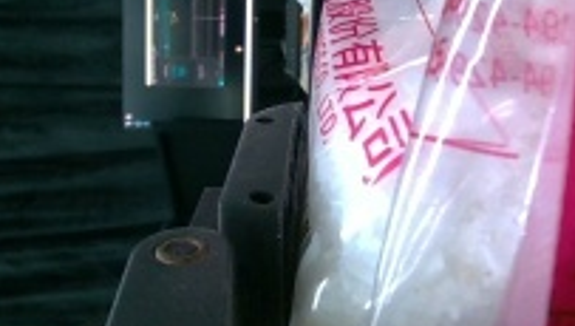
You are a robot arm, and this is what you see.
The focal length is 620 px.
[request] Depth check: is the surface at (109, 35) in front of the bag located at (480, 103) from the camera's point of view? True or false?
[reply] false
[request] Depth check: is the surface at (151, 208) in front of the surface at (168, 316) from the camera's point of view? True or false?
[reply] false
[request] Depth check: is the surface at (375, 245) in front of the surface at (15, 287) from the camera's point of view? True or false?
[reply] true
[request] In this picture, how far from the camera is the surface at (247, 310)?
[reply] 8.1 cm
